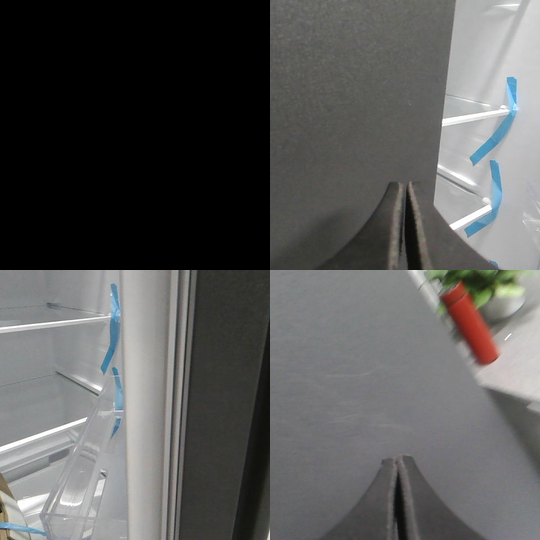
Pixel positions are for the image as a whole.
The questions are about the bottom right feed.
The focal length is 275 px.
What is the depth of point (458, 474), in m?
0.27
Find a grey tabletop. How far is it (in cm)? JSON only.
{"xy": [536, 365], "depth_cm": 60.4}
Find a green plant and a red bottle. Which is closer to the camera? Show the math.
Green plant: at (481, 280), depth ≈ 76.9 cm
Red bottle: at (471, 324), depth ≈ 67.7 cm
Compare the depths: 67.7 < 76.9
Closer to the camera: red bottle
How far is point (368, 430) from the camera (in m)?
0.21
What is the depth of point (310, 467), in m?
0.17
